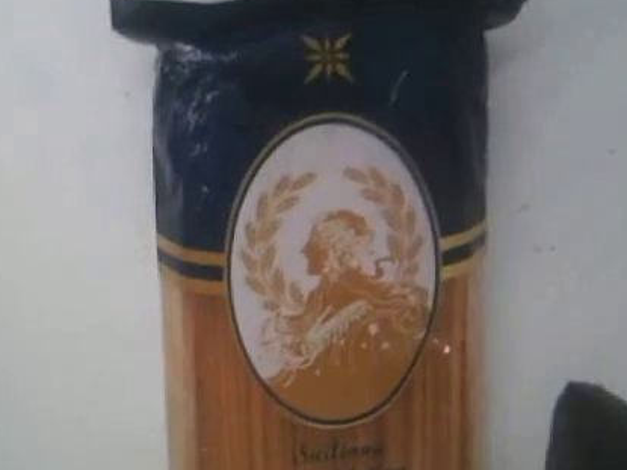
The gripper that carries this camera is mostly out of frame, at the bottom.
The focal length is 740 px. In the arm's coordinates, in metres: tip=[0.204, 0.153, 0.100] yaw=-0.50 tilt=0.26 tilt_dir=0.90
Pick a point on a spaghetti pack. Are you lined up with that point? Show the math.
Spaghetti pack: at (315, 296)
Where the gripper would land: (235, 349)
Offset right in the image ≈ 0.019 m
Offset up in the image ≈ 0.014 m
Image right, in the arm's axes = (cos(yaw), sin(yaw)) = (cos(-0.50), sin(-0.50)) = (0.878, -0.479)
Image up, in the arm's axes = (-sin(yaw), cos(yaw)) = (0.479, 0.878)
Move = offset right × image right + offset up × image up = 0.019 × (0.878, -0.479) + 0.014 × (0.479, 0.878) = (0.023, 0.003) m
Goal = tip + move = (0.204, 0.153) + (0.023, 0.003) = (0.227, 0.156) m
Length of the move = √(0.023² + 0.003²) = 0.023 m
Lined up (within 0.02 m)? 0.023 ≥ 0.02, so no
